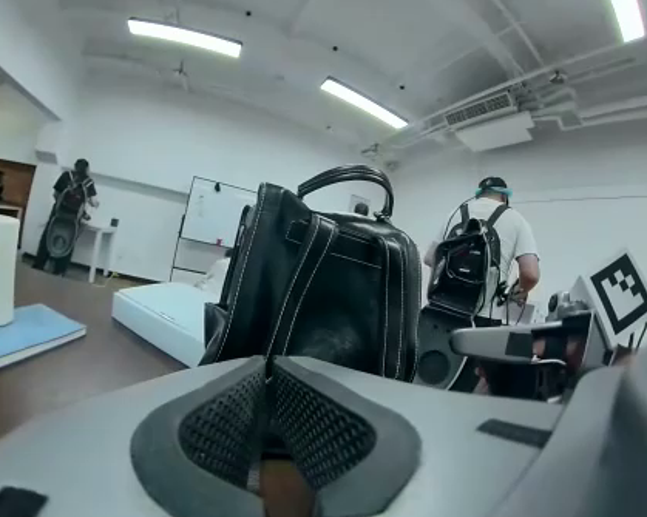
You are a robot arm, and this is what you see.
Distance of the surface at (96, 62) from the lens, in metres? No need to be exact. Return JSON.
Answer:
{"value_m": 1.69}
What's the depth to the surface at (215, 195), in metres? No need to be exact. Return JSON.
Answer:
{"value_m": 2.99}
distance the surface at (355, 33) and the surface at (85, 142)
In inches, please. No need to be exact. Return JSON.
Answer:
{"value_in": 155}
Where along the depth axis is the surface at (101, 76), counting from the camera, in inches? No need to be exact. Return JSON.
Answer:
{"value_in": 75}
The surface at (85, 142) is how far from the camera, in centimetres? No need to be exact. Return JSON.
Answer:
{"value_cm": 203}
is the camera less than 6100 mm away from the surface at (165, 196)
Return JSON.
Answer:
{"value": true}
